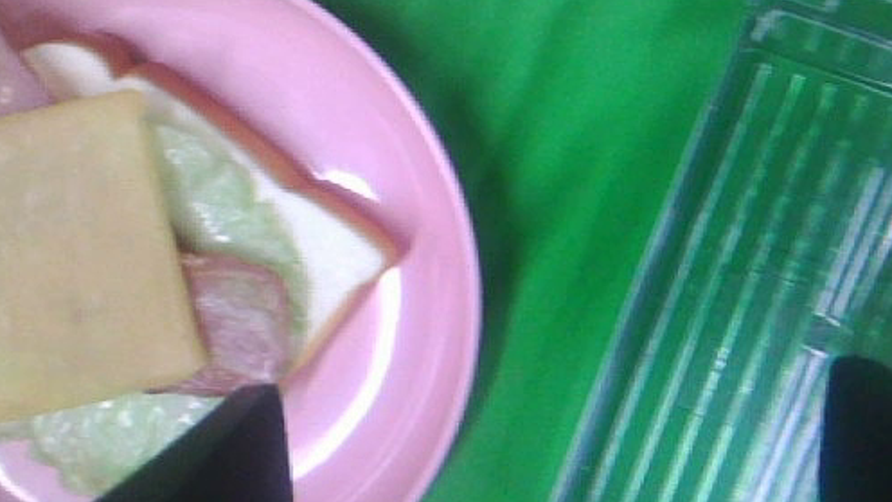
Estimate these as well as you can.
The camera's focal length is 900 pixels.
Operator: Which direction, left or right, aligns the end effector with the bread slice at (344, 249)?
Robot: Left
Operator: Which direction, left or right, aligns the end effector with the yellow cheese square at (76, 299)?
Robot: Left
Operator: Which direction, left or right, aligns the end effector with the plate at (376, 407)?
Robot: Left
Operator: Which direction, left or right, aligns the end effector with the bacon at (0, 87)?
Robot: Left
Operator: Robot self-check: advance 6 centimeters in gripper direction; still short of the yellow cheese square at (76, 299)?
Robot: Yes
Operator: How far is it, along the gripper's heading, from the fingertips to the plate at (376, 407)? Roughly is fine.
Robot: 6 inches
